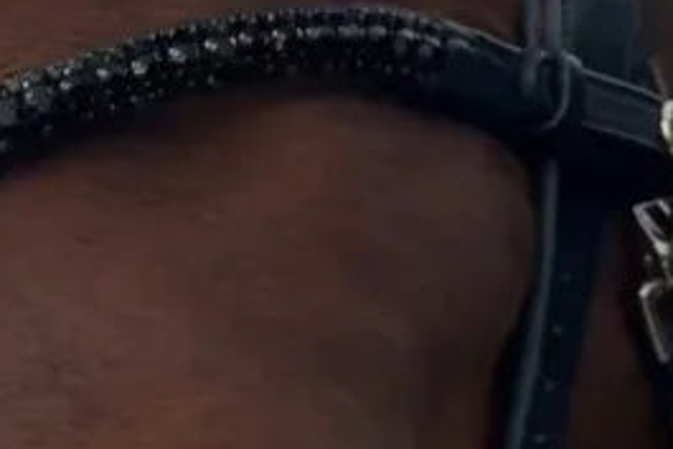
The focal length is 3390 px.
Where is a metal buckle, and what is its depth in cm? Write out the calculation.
Location: (671, 272)
Endpoints: (666, 199), (669, 361)
Size in the image = sqrt((669 - 666)^2 + (361 - 199)^2) = 162 px
Physical size ≈ 4.5 cm
Distance = focal length * physical size / size in the image = 3390 * 4.5 / 162 = 94.2 cm
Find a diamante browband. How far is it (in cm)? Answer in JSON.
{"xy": [57, 117], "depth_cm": 82.5}
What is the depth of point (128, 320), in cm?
79.7
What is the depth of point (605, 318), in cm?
91.3
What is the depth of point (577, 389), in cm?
89.3
